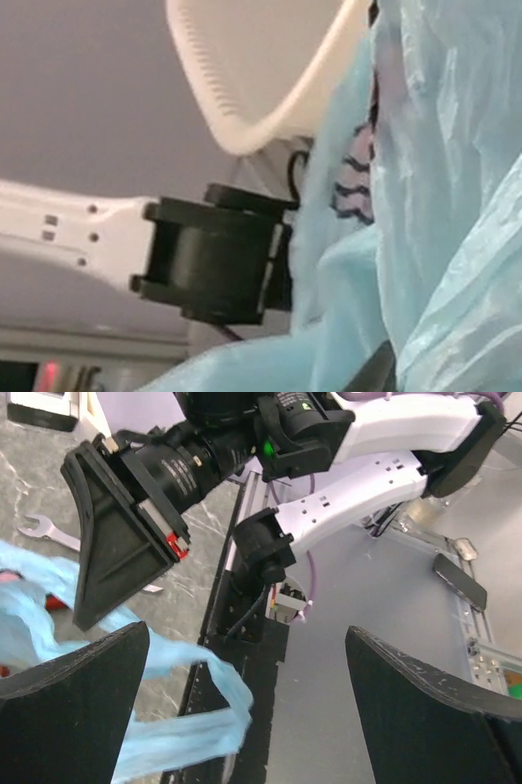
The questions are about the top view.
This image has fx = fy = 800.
Is the point at column 122, row 46 nearer than 1 m to the camera or not? Reply YES or NO.
Answer: YES
depth check: the point at column 144, row 333 vs the point at column 269, row 17, which is farther
Answer: the point at column 144, row 333
Please tell me the depth of the point at column 106, row 8 as seen from the camera.
Answer: approx. 0.769 m
the depth at the point at column 339, row 50?
Answer: approx. 0.380 m
I want to know how far the point at column 87, row 114 is from the camera.
Answer: approx. 0.803 m
How far does the point at column 17, row 297 lie from the point of view of this shot?
Answer: approx. 0.857 m
